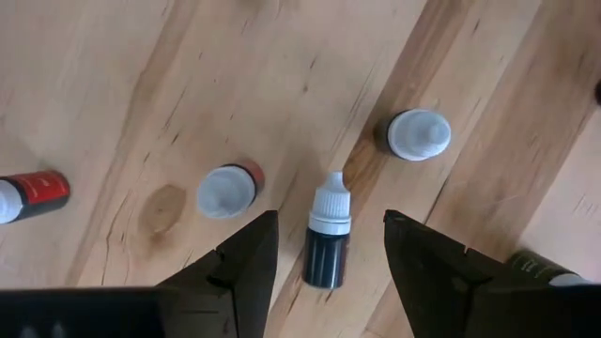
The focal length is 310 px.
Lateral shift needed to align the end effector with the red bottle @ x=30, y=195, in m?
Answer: Left 0.121 m.
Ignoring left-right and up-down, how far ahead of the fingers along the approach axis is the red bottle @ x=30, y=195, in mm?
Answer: Approx. 13 mm.
